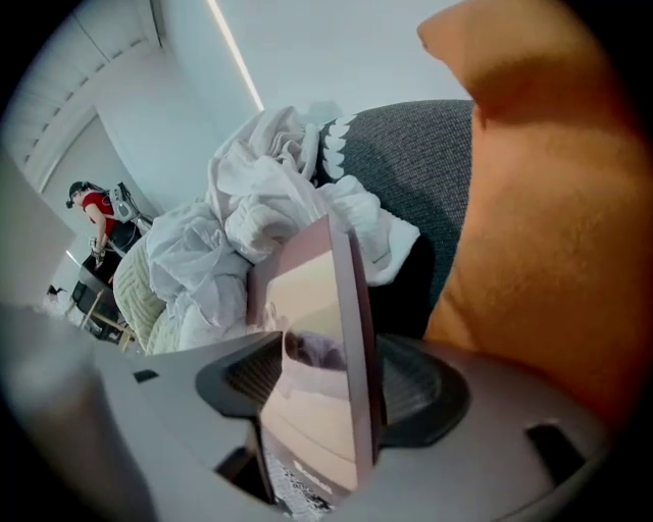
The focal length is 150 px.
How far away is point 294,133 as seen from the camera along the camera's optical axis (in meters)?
0.17

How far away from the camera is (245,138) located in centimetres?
16.1

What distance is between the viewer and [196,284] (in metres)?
0.11

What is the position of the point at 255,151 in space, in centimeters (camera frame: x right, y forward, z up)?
(-8.8, 15.7, 13.1)

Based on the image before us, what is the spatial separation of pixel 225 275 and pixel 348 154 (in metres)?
0.18

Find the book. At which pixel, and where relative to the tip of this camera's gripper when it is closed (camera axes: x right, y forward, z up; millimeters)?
(305, 306), offset (-6, -20, 25)

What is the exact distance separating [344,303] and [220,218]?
0.569ft

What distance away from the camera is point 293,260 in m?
0.10

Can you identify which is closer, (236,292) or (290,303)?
(290,303)

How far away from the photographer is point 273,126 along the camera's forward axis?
16.3cm

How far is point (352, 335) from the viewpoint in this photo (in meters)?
0.08

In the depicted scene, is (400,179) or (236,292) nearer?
(400,179)

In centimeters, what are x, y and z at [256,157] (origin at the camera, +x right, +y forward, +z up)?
(-8.2, 15.2, 11.7)

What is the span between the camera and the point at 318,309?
79 millimetres

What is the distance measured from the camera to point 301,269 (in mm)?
94

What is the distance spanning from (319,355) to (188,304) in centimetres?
16.5

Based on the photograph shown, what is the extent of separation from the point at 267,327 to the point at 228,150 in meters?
0.22

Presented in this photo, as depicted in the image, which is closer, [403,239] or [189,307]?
[403,239]
